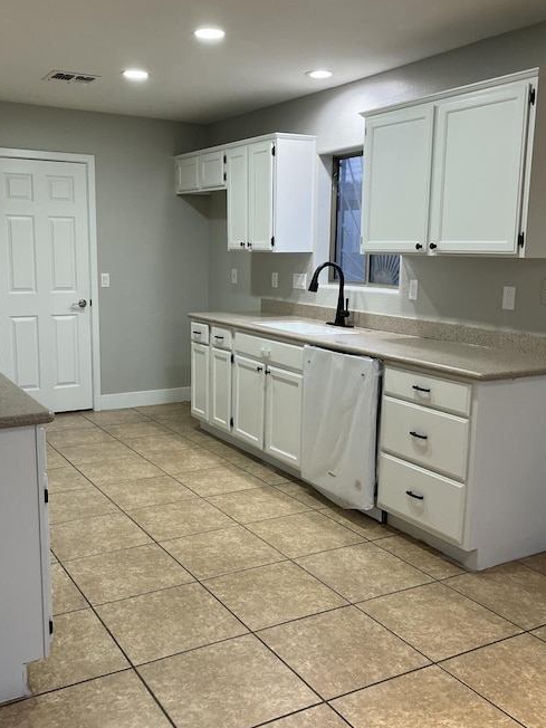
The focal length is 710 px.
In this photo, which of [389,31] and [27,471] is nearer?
[27,471]

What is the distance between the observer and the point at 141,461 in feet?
15.0

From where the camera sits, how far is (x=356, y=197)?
472 cm

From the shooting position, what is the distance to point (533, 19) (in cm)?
324

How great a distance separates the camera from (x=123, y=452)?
476 cm

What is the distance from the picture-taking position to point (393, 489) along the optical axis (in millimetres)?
3421

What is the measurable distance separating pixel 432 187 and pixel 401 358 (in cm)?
88

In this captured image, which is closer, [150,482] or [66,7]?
[66,7]

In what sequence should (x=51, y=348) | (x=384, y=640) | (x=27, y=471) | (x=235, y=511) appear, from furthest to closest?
(x=51, y=348)
(x=235, y=511)
(x=384, y=640)
(x=27, y=471)

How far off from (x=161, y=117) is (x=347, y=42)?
259 cm

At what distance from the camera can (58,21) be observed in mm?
3306

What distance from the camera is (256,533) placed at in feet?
11.3

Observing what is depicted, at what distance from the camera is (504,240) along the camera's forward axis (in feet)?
10.2

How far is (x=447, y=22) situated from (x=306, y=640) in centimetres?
275

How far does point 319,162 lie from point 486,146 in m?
1.81

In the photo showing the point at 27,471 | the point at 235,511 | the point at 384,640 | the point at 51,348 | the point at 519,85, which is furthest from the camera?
the point at 51,348

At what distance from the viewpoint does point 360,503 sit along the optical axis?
11.8 feet

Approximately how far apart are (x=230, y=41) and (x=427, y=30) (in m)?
0.98

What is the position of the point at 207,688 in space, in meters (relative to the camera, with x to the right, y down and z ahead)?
(-0.21, 1.02, 2.22)

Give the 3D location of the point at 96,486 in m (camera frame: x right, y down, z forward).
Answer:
(-1.02, 0.71, 4.07)

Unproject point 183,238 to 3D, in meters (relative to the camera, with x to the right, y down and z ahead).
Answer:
(-0.78, -1.10, 6.17)

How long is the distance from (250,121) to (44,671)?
4430mm

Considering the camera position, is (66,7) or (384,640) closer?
(384,640)
